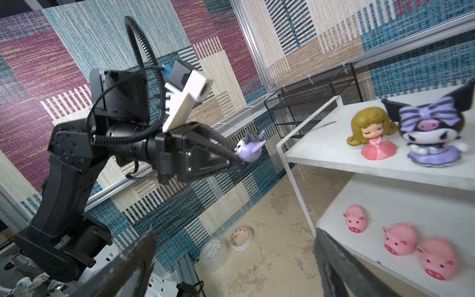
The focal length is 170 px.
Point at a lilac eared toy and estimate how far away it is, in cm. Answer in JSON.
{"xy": [248, 150], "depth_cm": 22.0}
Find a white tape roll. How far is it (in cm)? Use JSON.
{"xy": [241, 238], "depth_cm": 63.2}
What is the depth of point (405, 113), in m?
0.142
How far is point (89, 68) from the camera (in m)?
0.554
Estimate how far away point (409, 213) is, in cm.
29.1
